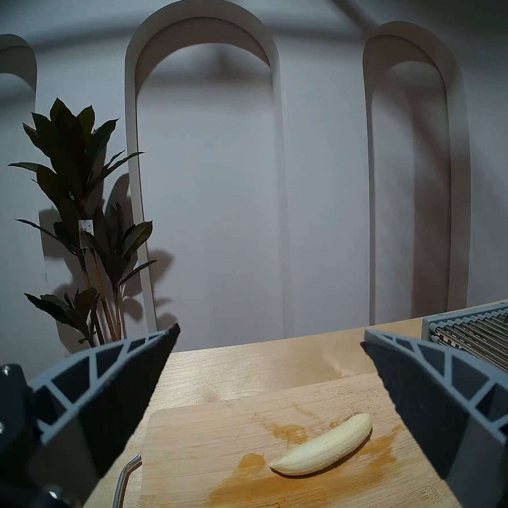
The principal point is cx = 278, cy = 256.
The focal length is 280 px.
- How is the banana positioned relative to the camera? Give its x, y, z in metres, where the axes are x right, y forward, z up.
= (0.050, 0.256, -0.192)
